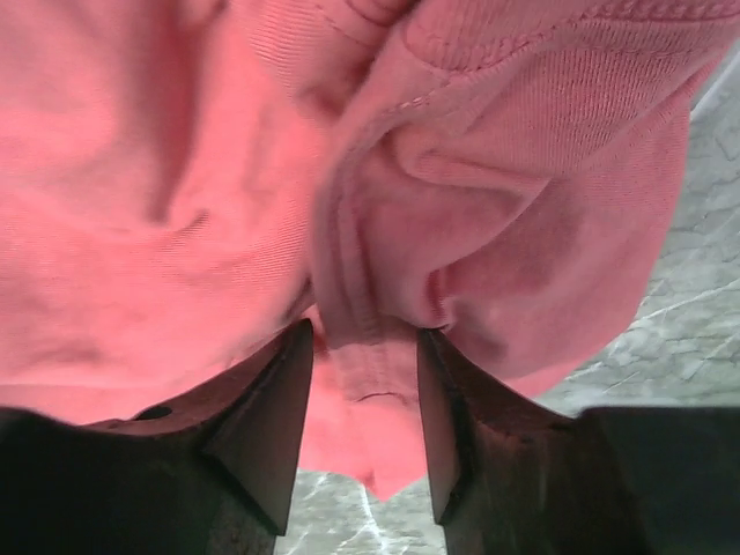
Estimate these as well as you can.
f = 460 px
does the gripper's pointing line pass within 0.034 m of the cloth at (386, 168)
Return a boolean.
False
